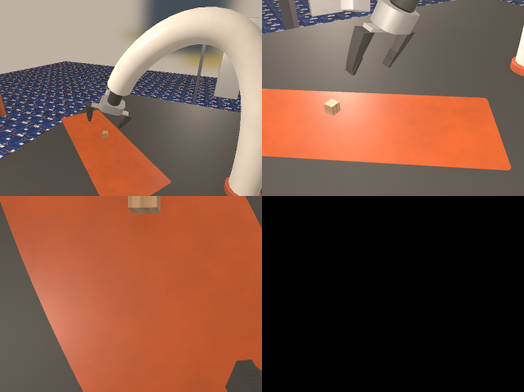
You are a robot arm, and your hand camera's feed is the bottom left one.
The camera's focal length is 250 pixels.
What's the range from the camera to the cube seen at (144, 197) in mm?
176 mm.
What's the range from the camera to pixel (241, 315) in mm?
191 mm.
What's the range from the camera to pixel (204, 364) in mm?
202 mm.
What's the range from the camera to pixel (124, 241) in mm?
206 mm.
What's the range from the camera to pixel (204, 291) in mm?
196 mm.
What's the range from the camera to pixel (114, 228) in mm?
206 mm.
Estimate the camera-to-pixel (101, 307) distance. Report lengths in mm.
216 mm.
